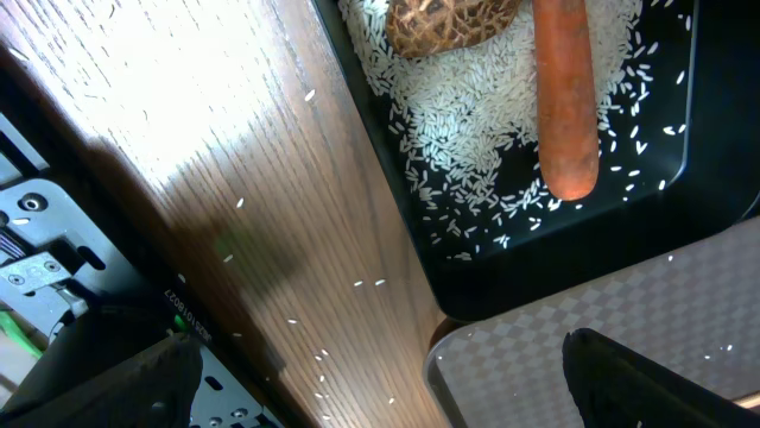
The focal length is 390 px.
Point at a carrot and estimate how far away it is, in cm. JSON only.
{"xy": [568, 143], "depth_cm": 18.9}
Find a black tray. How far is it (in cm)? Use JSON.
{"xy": [589, 241], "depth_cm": 24.4}
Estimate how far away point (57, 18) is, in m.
0.161
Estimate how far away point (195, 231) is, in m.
0.220
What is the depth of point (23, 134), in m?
0.166
